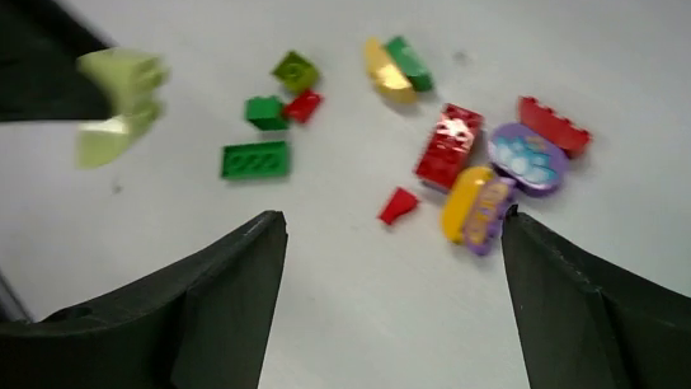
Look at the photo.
How far away is the small lime brick at x=296, y=71 from the hand's fingertips? (Unit: millimetres) Answer: 341
